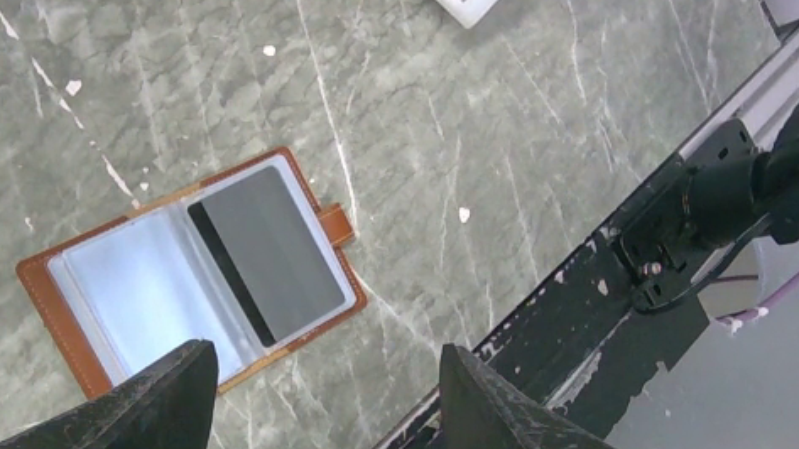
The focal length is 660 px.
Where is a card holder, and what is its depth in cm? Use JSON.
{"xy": [232, 262], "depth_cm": 34.9}
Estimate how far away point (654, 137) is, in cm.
52.9
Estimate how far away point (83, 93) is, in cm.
33.6
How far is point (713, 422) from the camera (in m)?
0.520
